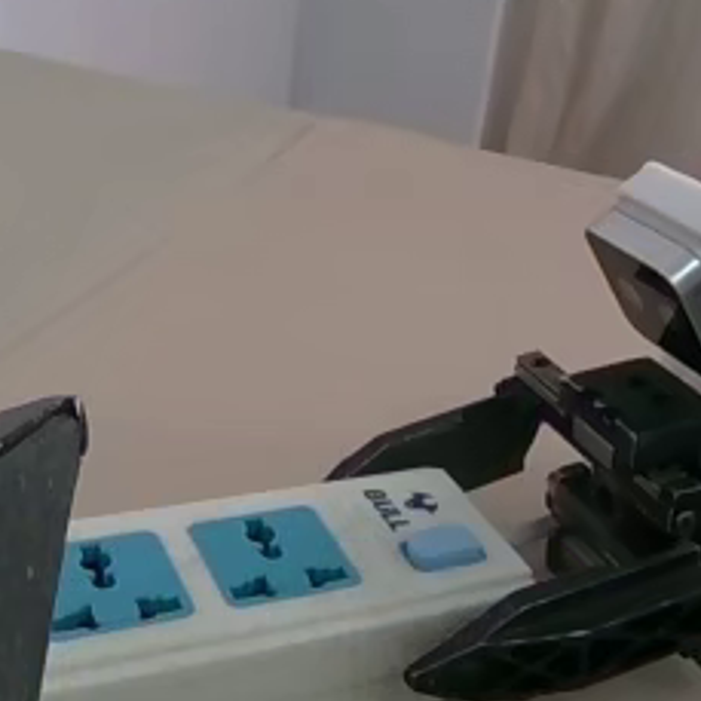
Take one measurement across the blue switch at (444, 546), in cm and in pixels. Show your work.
Actual span ~ 2.0 cm
Edge pixels: (406, 552), (478, 542)
Apparent span = sqrt((478 - 406)**2 + (552 - 542)**2) = 73 px
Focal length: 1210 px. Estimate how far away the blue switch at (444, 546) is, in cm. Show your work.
Depth = focal length * actual span / apparent span = 1210 * 2.0 / 73 = 33.2 cm
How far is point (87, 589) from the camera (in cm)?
28.5
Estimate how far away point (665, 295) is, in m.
0.303
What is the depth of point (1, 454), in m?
0.085
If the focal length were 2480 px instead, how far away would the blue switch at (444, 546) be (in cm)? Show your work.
Depth = focal length * actual span / apparent span = 2480 * 2.0 / 73 = 67.9 cm
